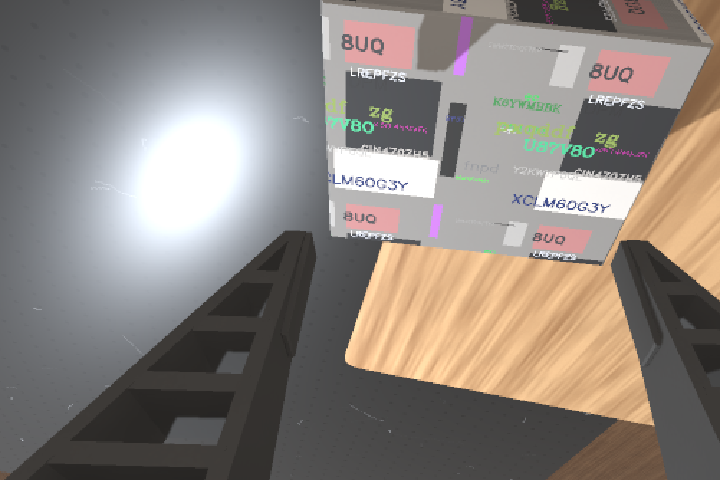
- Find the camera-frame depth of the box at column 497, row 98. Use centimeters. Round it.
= 13
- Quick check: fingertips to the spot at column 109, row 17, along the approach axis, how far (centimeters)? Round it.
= 8
